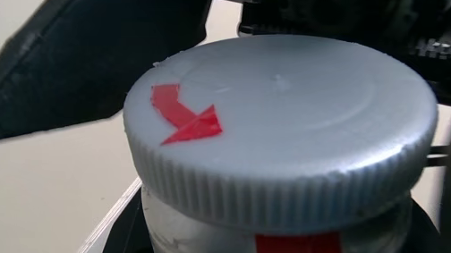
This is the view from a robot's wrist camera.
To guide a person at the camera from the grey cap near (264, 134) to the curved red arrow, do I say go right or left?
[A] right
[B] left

B

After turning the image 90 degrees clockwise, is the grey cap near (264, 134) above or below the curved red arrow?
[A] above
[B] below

B

